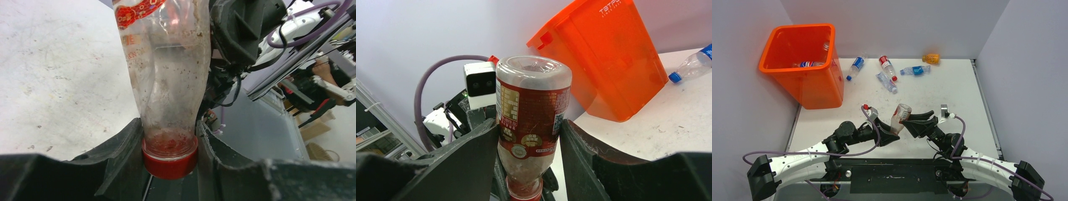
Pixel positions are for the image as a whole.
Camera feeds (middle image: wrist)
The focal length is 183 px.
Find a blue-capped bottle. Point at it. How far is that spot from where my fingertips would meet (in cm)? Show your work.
Where the fingertips would meet: at (529, 122), depth ≈ 14.9 cm
Blue-capped bottle: at (691, 67), depth ≈ 52.8 cm
Ahead = object depth − fingertip depth = 52.8 − 14.9 = 37.9 cm
Right of the fingertips ≈ 47.1 cm
Down from the fingertips ≈ -11.5 cm
Distance = √(ahead² + right² + down²) = √(37.9² + 47.1² + (-11.5)²) = 61.5 cm
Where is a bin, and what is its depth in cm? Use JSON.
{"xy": [612, 62], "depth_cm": 51.5}
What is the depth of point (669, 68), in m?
0.638
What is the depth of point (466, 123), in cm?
31.1
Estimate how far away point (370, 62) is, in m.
0.645
